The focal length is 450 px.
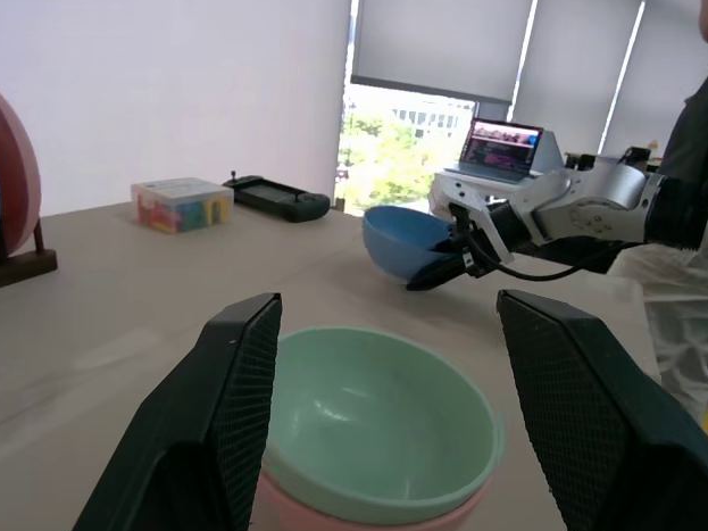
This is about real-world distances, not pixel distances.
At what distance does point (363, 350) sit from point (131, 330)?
0.753ft

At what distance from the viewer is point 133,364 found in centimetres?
35.5

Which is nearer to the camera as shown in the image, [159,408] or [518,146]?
[159,408]

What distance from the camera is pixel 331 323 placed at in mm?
443

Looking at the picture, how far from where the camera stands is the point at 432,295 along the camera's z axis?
1.707ft

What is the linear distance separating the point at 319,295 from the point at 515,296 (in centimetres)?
41.4

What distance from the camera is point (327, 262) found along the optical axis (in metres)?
0.603

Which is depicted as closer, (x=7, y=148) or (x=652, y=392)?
(x=652, y=392)

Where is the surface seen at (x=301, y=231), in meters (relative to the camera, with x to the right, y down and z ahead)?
(-0.084, -0.055, 0.729)

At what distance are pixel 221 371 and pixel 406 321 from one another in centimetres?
39.7

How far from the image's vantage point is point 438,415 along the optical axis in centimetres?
27.1

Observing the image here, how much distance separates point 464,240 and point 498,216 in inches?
1.67

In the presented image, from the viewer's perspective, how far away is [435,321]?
458 mm

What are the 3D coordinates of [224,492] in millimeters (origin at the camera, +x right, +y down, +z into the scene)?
(-18, 32, 62)

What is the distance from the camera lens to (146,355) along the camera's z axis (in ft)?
1.205

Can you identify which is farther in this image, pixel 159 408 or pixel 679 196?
pixel 679 196

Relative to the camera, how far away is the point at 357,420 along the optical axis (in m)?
0.300

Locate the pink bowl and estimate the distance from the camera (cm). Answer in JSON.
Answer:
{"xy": [328, 519], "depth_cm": 18.0}
